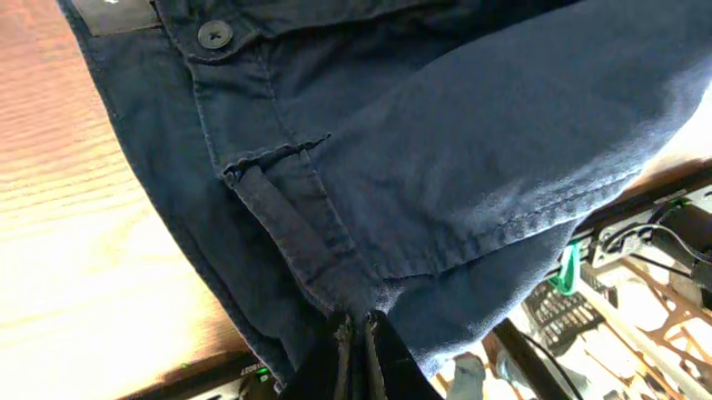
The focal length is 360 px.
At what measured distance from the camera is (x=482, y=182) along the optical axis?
18.5cm

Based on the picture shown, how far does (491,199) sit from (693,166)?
431 mm

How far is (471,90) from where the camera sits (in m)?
0.195

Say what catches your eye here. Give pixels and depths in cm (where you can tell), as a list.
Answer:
- short trousers [467, 167]: 18.6 cm
- dark button [215, 35]
- worktop [77, 245]: 26.7 cm

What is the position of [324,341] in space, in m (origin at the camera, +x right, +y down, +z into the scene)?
(-0.007, 0.029, 0.073)

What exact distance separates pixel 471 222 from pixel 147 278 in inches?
10.47

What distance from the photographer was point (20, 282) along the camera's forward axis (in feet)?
0.885

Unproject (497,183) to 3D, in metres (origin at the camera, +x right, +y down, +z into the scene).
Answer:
(0.072, -0.009, 0.186)

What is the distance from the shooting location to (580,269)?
1.493ft

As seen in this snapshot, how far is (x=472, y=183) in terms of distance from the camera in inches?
7.27

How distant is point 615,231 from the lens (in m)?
0.425

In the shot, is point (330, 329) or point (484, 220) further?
point (484, 220)

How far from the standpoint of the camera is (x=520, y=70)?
0.662 ft

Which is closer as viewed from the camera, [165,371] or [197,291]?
[197,291]

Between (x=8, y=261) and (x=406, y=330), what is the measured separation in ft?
0.954

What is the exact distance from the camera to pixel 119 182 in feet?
0.829

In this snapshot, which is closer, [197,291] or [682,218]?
[197,291]

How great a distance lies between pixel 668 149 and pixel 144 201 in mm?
534
